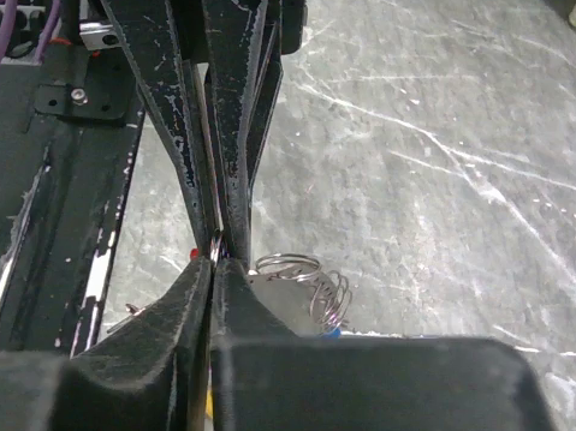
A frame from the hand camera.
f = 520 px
> How far off is pixel (536, 257) from whoever took this picture?
[a] 14.8 in
[b] 8.8 in
[c] 24.7 in
[a]
> How far do you reckon pixel (556, 297) is from pixel (101, 319)?
[a] 24.5 in
[b] 16.9 in
[c] 11.7 in
[d] 8.1 in
[c]
> Calculate the distance from pixel (536, 342) to pixel (534, 210).
[a] 2.5 in
[b] 3.9 in
[b]
